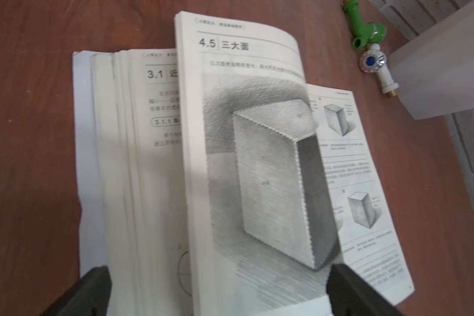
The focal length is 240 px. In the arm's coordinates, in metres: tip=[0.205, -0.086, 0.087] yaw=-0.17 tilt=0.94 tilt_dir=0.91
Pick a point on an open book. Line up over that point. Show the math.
Open book: pixel (254, 158)
Where the gripper would land: (194, 260)
Offset right in the picture ~ 0.037 m
Offset up in the picture ~ 0.051 m
Picture right, in the arm's axes = (cos(yaw), sin(yaw)) = (cos(-0.17), sin(-0.17)) = (0.986, -0.169)
Picture up, in the arm's axes = (-sin(yaw), cos(yaw)) = (0.169, 0.986)
Move = offset right * picture right + offset up * picture up = 0.037 * (0.986, -0.169) + 0.051 * (0.169, 0.986) = (0.045, 0.044) m
Target = tip + move = (0.205, -0.086) + (0.045, 0.044) = (0.250, -0.042) m
Length of the move = sqrt(0.045**2 + 0.044**2) = 0.063 m
Lined up already (within 0.02 m)? 0.063 >= 0.02, so no
